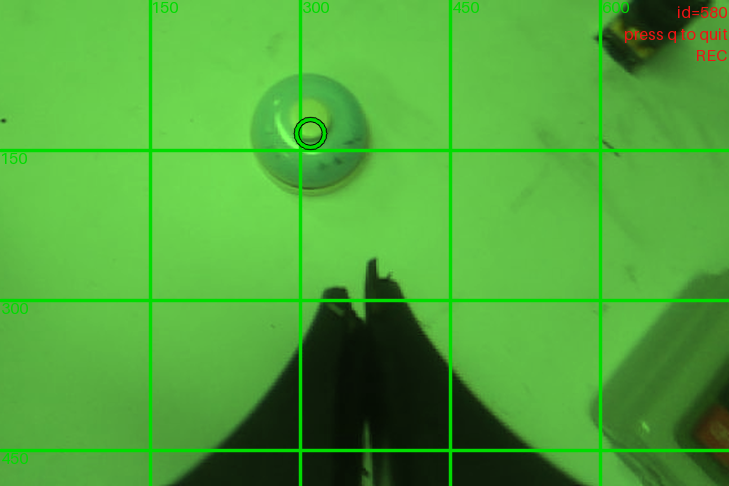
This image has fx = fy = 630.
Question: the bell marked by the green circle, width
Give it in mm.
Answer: Approx. 56 mm

